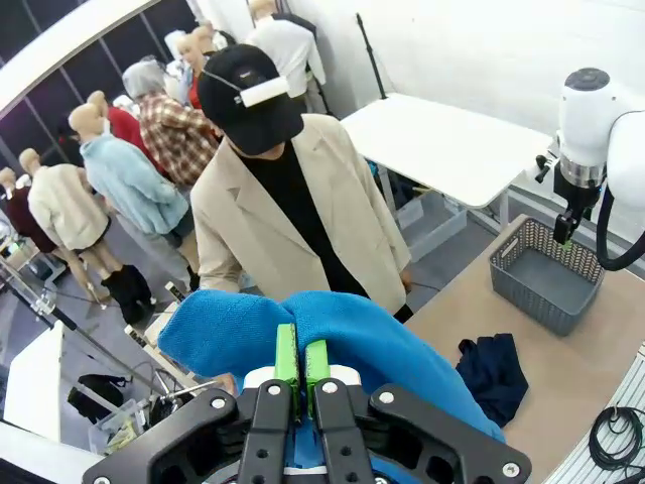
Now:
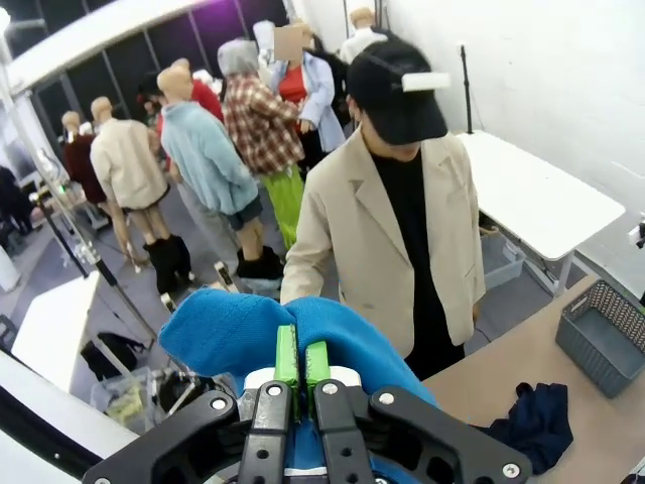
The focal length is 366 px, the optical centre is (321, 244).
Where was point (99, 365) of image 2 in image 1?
[88, 408]
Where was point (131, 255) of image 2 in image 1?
[94, 294]
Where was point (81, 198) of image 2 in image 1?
[35, 250]
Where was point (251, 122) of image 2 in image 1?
[167, 138]
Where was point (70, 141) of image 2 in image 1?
[9, 198]
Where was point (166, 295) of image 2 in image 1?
[129, 328]
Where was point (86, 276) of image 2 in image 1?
[52, 327]
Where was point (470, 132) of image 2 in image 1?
[384, 97]
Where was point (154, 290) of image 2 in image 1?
[122, 323]
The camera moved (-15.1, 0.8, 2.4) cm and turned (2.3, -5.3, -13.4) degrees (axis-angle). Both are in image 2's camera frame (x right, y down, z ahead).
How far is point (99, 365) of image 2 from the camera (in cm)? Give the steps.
Same point in image 1: (88, 408)
Lens distortion: too large to triangulate
Estimated depth ≈ 211.6 cm
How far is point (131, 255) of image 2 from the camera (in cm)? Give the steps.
Same point in image 1: (94, 294)
Lens distortion: too large to triangulate
Estimated depth ≈ 336.6 cm
